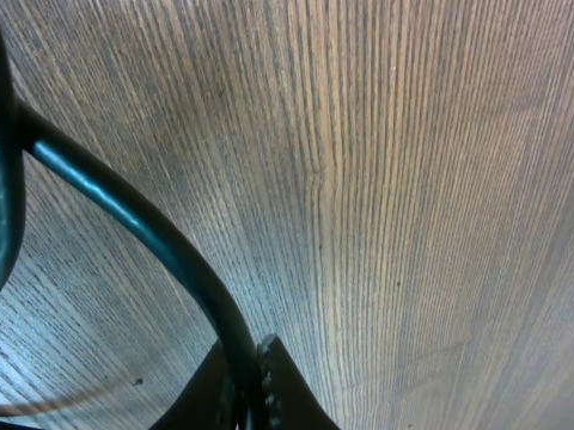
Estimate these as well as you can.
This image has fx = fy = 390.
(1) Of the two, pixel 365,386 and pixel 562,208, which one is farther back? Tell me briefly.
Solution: Pixel 365,386 is the farther one.
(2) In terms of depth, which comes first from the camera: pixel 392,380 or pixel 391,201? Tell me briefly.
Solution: Pixel 391,201 is in front.
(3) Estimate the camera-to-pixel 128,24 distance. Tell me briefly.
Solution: 9.1 cm.
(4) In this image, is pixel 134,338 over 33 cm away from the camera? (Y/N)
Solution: N
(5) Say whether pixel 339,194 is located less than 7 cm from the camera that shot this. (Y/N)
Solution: N
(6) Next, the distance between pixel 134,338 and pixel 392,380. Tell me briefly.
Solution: Approximately 17.9 cm.
